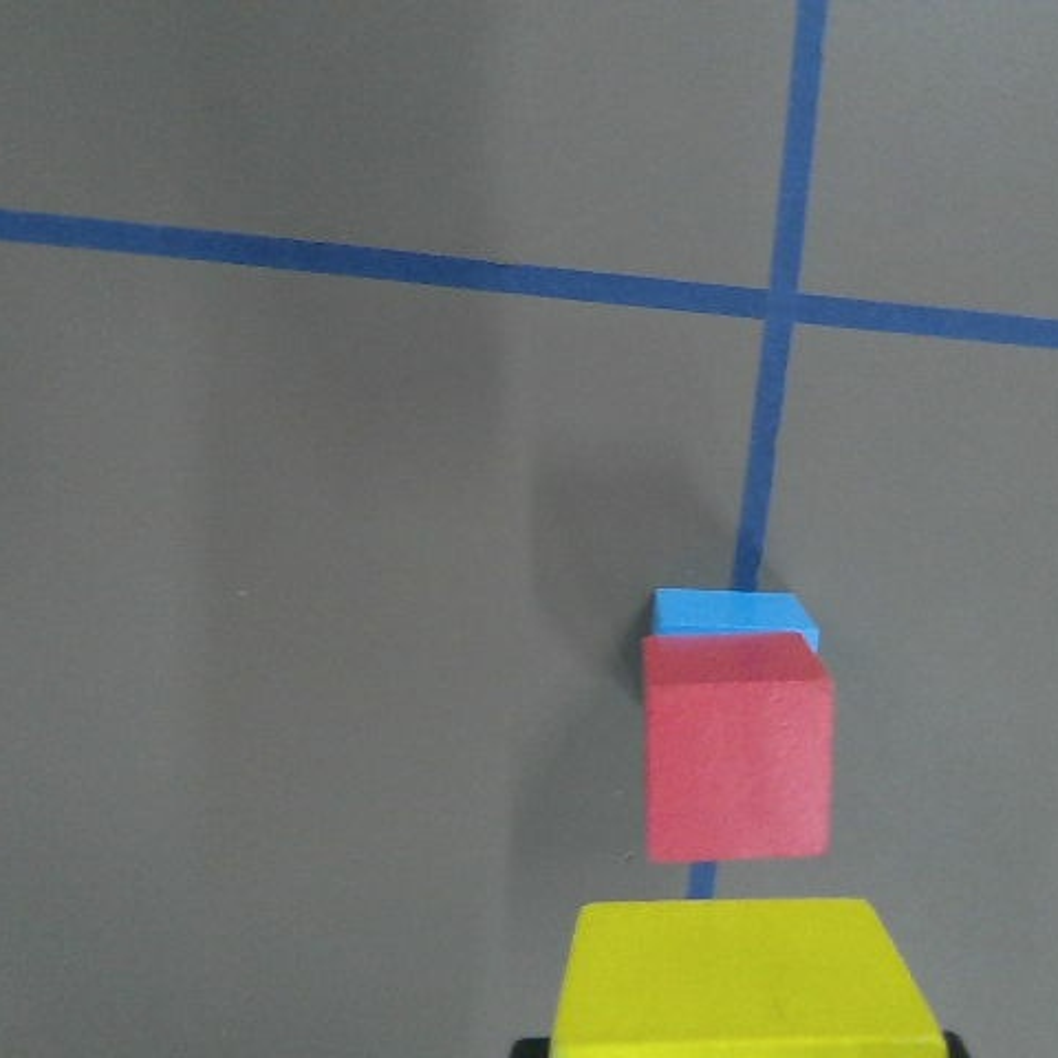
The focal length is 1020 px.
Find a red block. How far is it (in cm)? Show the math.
Pixel: (739, 706)
Opposite edges: (737, 636), (741, 859)
Apparent size = √((741 - 737)² + (859 - 636)²) = 223 px
Physical size ≈ 6.4 cm
Depth = focal length · physical size / apparent size = 1020 · 6.4 / 223 = 29.3 cm
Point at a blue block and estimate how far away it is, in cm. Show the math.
Pixel: (686, 611)
Opposite edges: (655, 607), (813, 622)
Apparent size = √((813 - 655)² + (622 - 607)²) = 159 px
Physical size ≈ 5.3 cm
Depth = focal length · physical size / apparent size = 1020 · 5.3 / 159 = 34.0 cm
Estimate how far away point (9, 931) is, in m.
0.376
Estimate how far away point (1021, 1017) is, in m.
0.404
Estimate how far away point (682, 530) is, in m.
0.362
